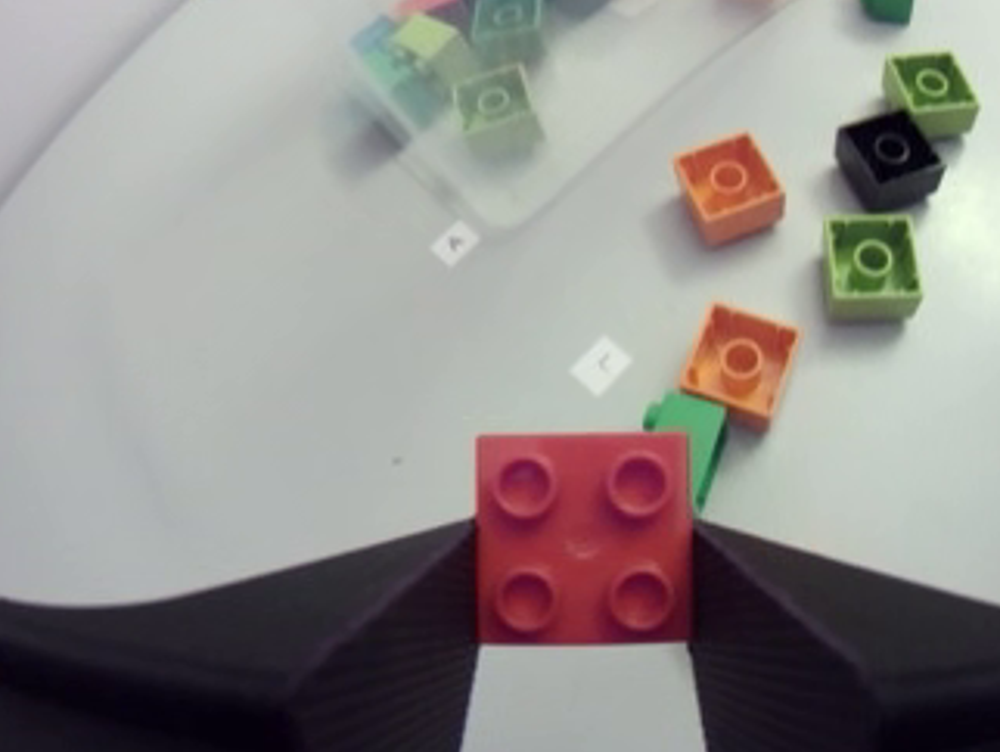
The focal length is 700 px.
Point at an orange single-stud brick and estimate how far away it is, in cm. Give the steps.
Location: (740, 365)
Endpoints: (695, 348), (785, 382)
Size in pixels = sqrt((785 - 695)**2 + (382 - 348)**2) = 96 px
Real size ~ 3.2 cm
Distance = focal length * real size / size in pixels = 700 * 3.2 / 96 = 23.3 cm
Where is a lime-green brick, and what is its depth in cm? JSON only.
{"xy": [927, 85], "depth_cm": 24.9}
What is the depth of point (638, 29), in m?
0.24
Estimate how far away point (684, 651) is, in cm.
21.0
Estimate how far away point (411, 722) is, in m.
0.07
